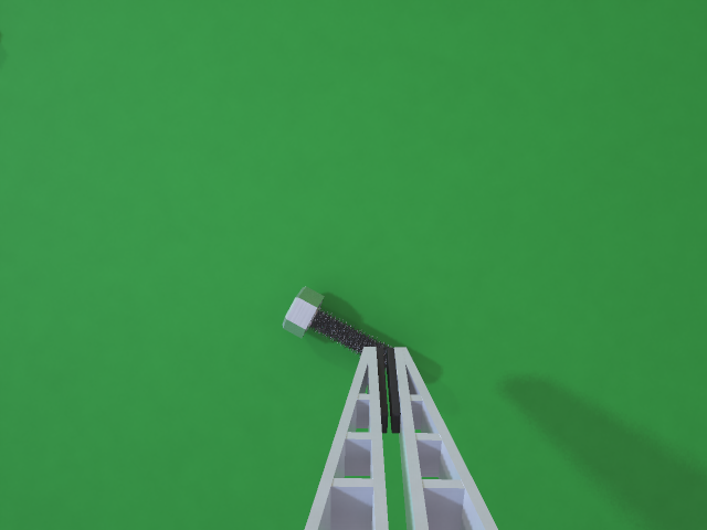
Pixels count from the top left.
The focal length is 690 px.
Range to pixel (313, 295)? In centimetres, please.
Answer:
20.6 centimetres from the camera.
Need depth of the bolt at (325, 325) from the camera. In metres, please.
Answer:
Its depth is about 0.205 metres.
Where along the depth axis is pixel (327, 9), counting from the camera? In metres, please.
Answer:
Approximately 0.216 metres.
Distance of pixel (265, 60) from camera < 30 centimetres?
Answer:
yes
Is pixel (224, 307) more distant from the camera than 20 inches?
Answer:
no
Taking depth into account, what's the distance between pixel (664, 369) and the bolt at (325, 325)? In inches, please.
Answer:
Approximately 4.1 inches.
